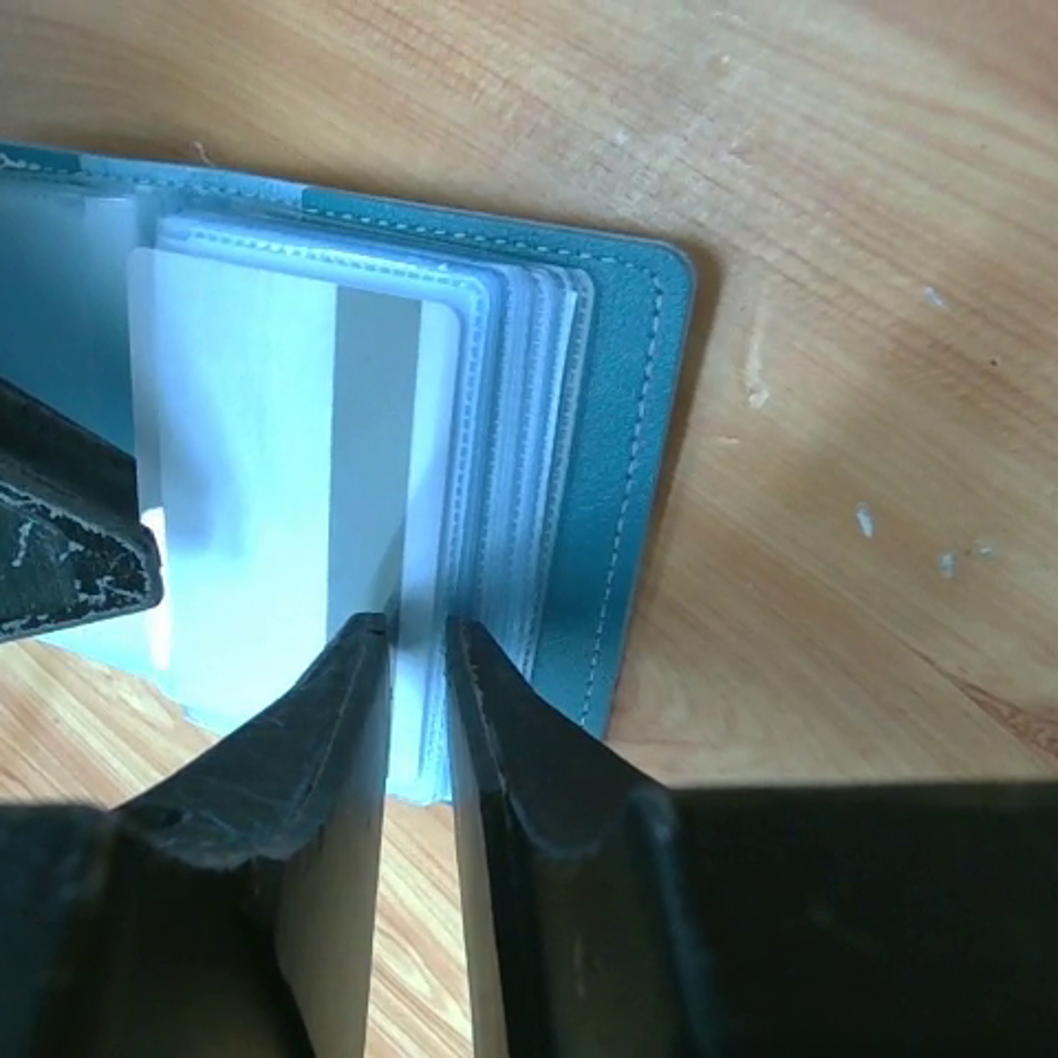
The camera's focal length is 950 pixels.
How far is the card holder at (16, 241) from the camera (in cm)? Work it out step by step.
Real span: about 9.4 cm
Edges: (183, 703), (269, 179)
Span in pixels = sqrt((269 - 183)^2 + (703 - 179)^2) = 531 px
Distance = focal length * real span / span in pixels = 950 * 9.4 / 531 = 16.8 cm
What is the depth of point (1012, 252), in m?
0.11
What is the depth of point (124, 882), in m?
0.04
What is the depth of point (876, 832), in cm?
3.3
